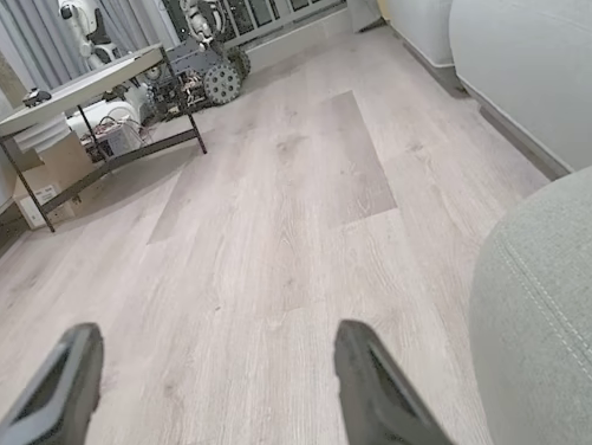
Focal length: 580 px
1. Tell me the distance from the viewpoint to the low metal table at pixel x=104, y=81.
210.4 cm
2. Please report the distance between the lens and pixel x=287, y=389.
95.1 cm
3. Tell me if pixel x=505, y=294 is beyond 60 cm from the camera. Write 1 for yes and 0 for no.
0
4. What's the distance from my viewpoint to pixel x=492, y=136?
151.7 cm
